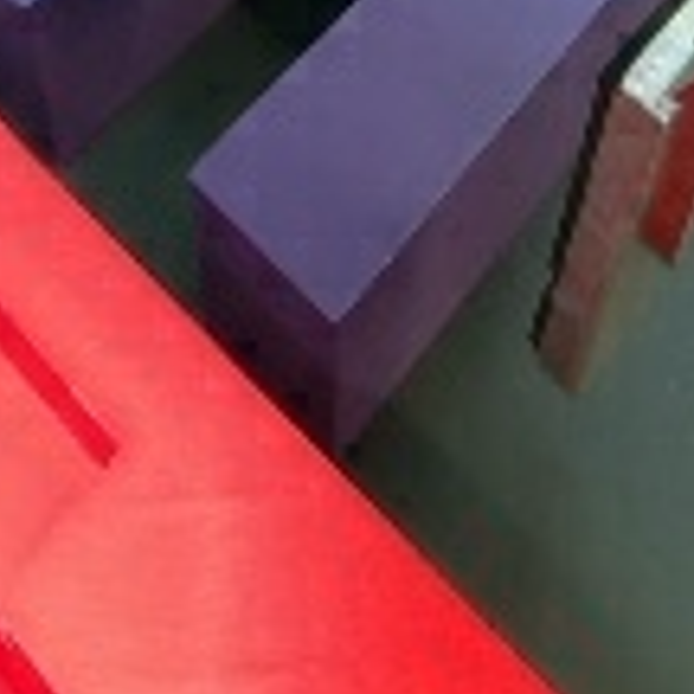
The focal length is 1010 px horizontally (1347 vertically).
Tell me the distance between the camera and the spot at (240, 273). Report lengths in m.
0.151
Could you estimate how far the spot at (658, 54) is from the camera in m?
0.113
Camera distance of the spot at (163, 549) in m?
0.096
What's the as-the-crow-flies distance from the spot at (510, 478) to the spot at (163, 549) in m?
0.078
